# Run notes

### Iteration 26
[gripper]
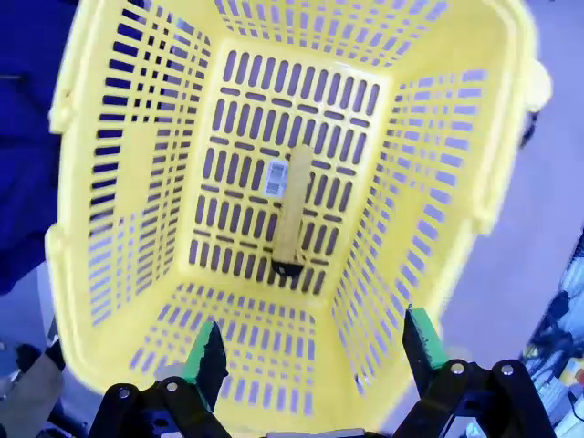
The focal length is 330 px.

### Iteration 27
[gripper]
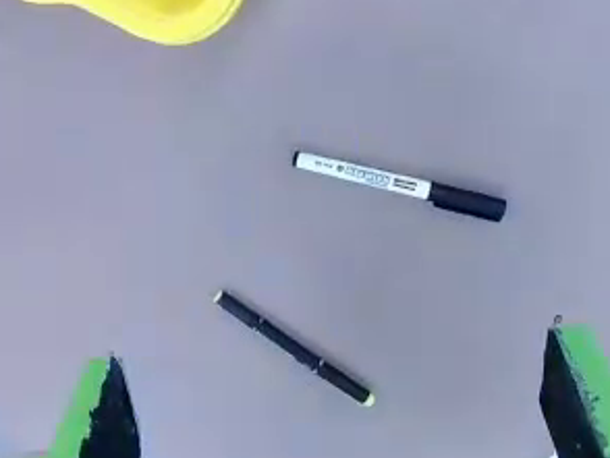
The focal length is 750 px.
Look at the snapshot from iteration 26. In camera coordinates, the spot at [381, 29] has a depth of 22 cm.
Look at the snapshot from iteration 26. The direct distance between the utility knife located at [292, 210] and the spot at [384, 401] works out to 21 cm.
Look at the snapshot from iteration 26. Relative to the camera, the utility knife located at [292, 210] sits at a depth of 34 cm.
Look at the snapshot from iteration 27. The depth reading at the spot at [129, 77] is 47 cm.
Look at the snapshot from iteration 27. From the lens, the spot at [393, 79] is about 45 cm away.
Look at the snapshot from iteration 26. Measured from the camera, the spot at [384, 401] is 21 cm away.
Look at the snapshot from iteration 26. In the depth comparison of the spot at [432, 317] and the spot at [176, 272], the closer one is the spot at [432, 317].
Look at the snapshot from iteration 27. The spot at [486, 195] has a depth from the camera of 47 cm.
